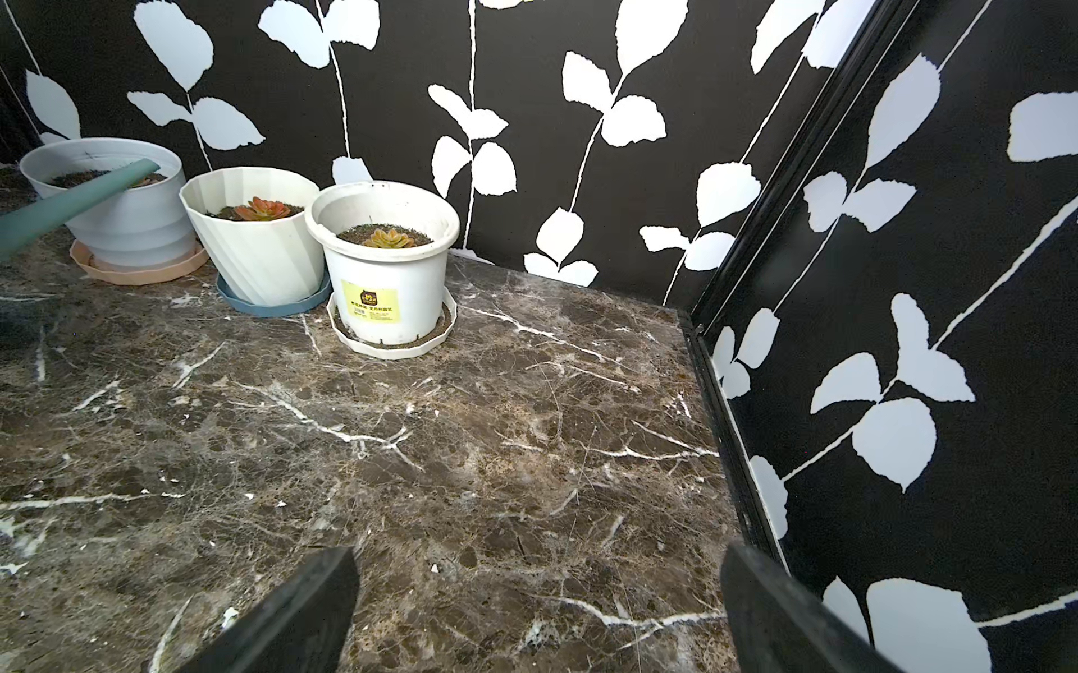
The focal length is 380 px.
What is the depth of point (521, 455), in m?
0.424
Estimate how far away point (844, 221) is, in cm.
47.5
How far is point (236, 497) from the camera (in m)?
0.334
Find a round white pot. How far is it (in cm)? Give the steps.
Pixel: (387, 284)
Endpoints: (330, 278), (458, 232)
Apparent size = √((458 − 330)² + (278 − 232)²) = 136 px
Real size ≈ 15.3 cm
Distance from the camera = focal length × real size ÷ apparent size = 380 × 15.3 ÷ 136 = 42.8 cm
